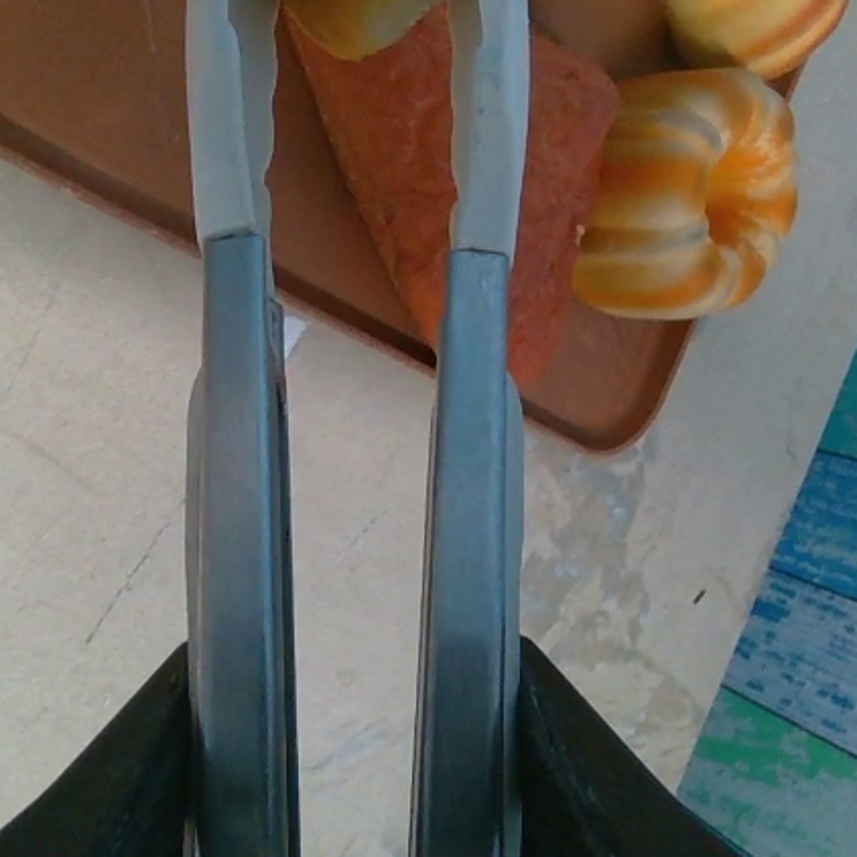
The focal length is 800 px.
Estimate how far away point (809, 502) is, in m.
0.494
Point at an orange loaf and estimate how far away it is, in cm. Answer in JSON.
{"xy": [386, 102], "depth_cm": 20.1}
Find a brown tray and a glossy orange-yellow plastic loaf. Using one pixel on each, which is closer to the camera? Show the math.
Brown tray: at (33, 35), depth ≈ 18.3 cm
Glossy orange-yellow plastic loaf: at (697, 200), depth ≈ 25.5 cm
Depths: 18.3 < 25.5
Answer: brown tray
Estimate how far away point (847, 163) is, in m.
0.393
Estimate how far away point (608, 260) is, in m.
0.273
